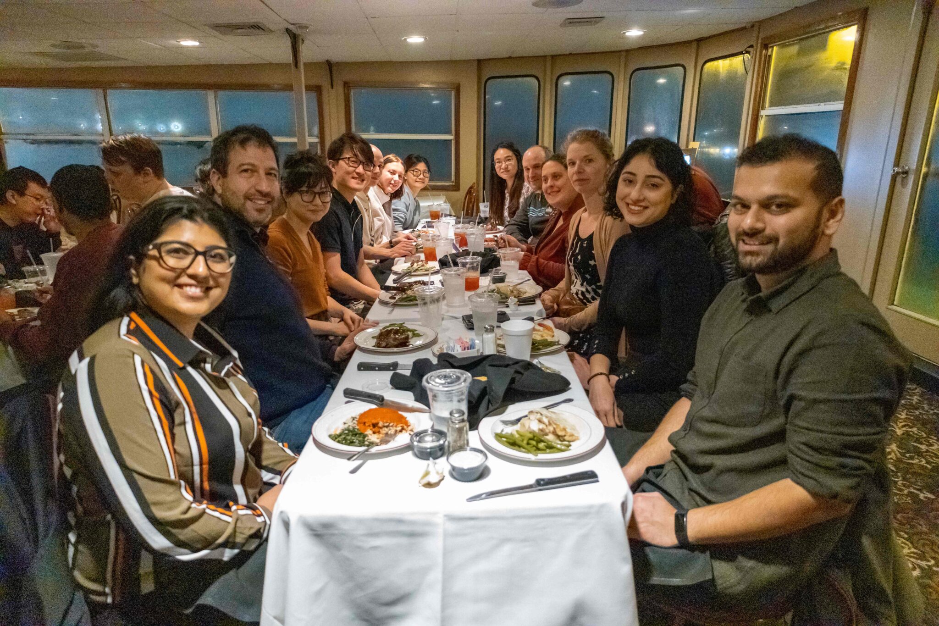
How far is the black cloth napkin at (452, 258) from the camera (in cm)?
305.3
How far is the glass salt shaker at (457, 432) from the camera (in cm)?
113.2
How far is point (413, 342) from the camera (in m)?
1.81
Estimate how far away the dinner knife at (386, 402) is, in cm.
136.9
